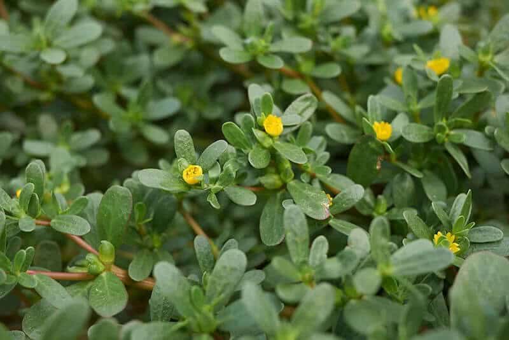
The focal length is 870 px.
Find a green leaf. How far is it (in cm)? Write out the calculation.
Pixel: (420, 258)
Endpoints: (390, 262), (453, 254)
Apparent size = √((453 - 390)² + (262 - 254)²) = 64 px
Actual size ≈ 2.1 cm
Distance = focal length × actual size / apparent size = 870 × 2.1 / 64 = 28.5 cm
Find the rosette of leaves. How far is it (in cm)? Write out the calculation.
Pixel: (211, 169)
Endpoints: (140, 170), (256, 196)
Apparent size = √((256 - 140)² + (196 - 170)²) = 119 px
Actual size ≈ 4.6 cm
Distance = focal length × actual size / apparent size = 870 × 4.6 / 119 = 33.6 cm
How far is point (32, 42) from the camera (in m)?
0.416
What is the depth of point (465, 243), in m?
0.337
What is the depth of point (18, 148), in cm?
45.4
